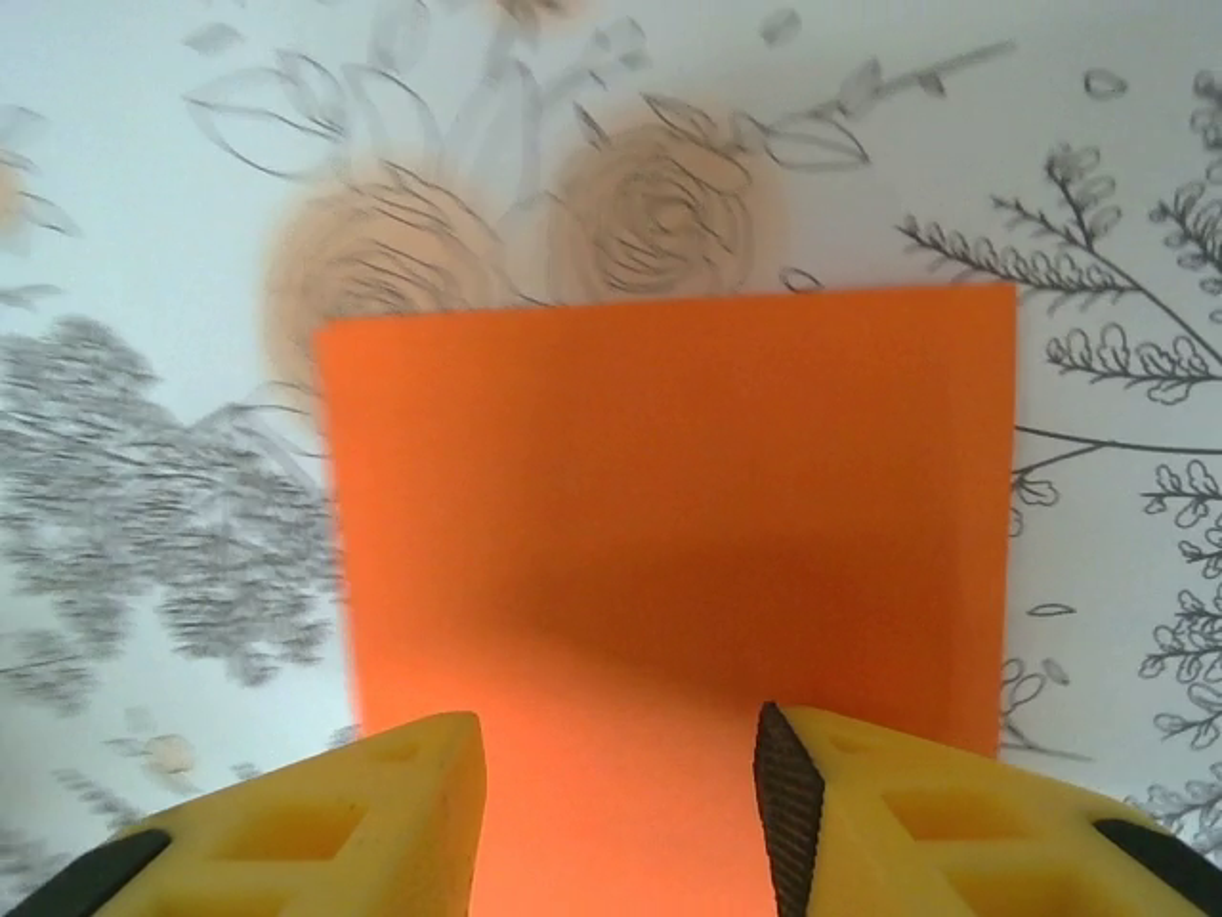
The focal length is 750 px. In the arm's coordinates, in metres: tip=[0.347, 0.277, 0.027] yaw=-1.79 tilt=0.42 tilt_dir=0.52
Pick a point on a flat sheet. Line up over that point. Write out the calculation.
Flat sheet: at (669, 497)
Spot straight below the gripper: (652, 694)
Error right in the picture ~ 0.003 m
Error up in the picture ~ 0.028 m
Picture right, in the arm's axes = (cos(yaw), sin(yaw)) = (cos(-1.79), sin(-1.79)) = (-0.217, -0.976)
Picture up, in the arm's axes = (-sin(yaw), cos(yaw)) = (0.976, -0.217)
Move = error right * picture right + error up * picture up = 0.003 * (-0.217, -0.976) + 0.028 * (0.976, -0.217) = (0.027, -0.009) m
Goal = tip + move = (0.347, 0.277) + (0.027, -0.009) = (0.374, 0.268) m
Distance to move = sqrt(0.027**2 + (-0.009)**2) = 0.028 m
Already lined up (within 0.02 m)? 0.028 >= 0.02, so no
